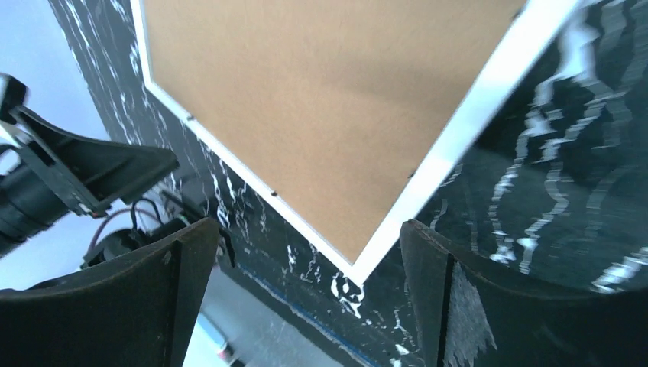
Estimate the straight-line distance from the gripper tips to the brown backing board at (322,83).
11.0 centimetres
